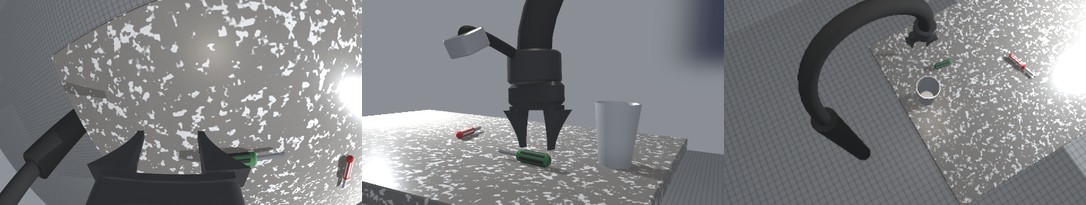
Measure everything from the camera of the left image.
Prompt: Distance of point (210, 103) from the lens (cm)? Tell me briefly.
Response: About 18.5 cm.

Prompt: Depth ordering question: point (315, 180) in front of point (43, 126) relative to the camera?
Response: yes

Prompt: Guess how far the screwdriver at pixel (252, 157) is from the lens. Give it in cm. Tell me briefly.
Response: 19.3 cm from the camera.

Prompt: Which is the more faraway one, point (261, 32) or point (248, 165)? Answer in a sentence.
Response: Point (248, 165) is the more distant one.

Prompt: Check: point (267, 147) nearer than 27 cm to camera?
Response: yes

Prompt: Depth estimate for point (35, 137), please. Give it in cm. Tell me briefly.
Response: Maybe 153.1 cm.

Prompt: If I drew a straight line from point (35, 137) to the screwdriver at pixel (252, 157), how long would it be (cm)? Answer in a sentence.
Response: My estimate is 235.3 cm.

Prompt: How far off is point (248, 165) from point (210, 103) (cm)? Tell me briefly.
Response: Best guess: 9.5 cm.

